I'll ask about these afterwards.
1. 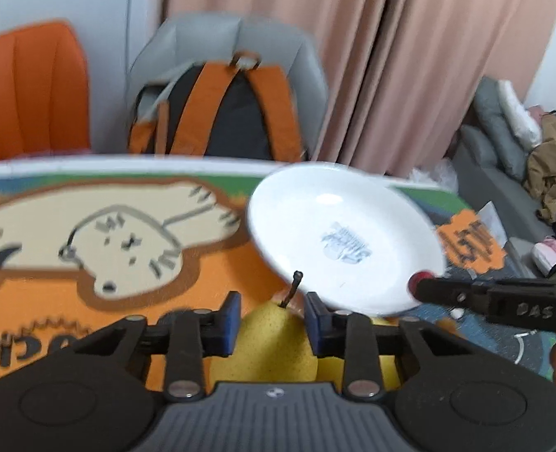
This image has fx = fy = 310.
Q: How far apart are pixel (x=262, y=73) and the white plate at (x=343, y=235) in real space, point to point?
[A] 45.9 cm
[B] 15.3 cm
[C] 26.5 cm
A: [A] 45.9 cm
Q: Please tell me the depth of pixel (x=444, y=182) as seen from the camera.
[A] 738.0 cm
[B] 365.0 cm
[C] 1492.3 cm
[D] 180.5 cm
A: [D] 180.5 cm
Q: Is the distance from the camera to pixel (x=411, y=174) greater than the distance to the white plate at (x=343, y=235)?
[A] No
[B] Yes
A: [B] Yes
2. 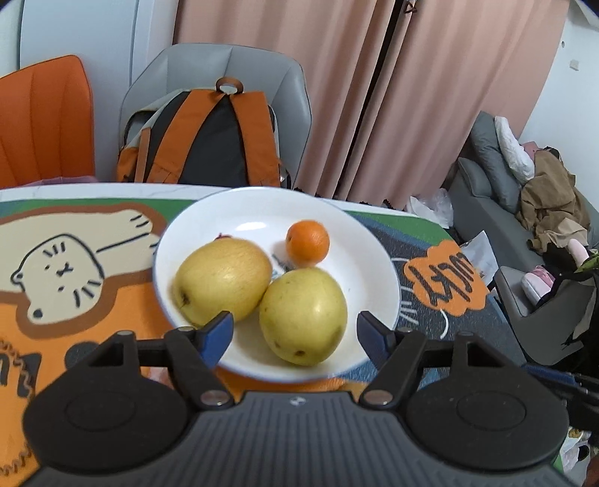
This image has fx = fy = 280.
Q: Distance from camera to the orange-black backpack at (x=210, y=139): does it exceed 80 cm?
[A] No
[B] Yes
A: [A] No
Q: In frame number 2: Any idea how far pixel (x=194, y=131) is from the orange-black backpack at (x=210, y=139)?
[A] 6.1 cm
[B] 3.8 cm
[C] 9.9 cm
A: [B] 3.8 cm
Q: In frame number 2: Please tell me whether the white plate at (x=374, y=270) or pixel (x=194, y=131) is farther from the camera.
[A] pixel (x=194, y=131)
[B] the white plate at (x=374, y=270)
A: [A] pixel (x=194, y=131)
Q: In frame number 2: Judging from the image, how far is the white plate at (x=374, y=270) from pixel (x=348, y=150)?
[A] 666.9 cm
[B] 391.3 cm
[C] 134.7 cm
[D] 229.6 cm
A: [C] 134.7 cm
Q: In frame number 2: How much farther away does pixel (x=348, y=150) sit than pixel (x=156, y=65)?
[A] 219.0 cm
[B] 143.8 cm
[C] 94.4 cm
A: [C] 94.4 cm
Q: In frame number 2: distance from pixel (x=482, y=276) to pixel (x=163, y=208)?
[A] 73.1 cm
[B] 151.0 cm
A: [B] 151.0 cm
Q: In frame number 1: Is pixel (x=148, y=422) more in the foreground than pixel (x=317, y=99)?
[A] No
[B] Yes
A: [B] Yes
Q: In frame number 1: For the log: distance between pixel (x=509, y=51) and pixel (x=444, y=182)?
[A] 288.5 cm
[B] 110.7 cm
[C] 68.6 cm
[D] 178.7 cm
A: [B] 110.7 cm
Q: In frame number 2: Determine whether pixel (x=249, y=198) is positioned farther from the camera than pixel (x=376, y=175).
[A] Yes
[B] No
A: [B] No
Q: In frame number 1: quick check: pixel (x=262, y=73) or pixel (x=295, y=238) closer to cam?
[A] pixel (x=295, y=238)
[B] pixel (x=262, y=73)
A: [A] pixel (x=295, y=238)
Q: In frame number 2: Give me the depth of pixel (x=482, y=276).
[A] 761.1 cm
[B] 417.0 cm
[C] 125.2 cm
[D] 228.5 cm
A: [C] 125.2 cm
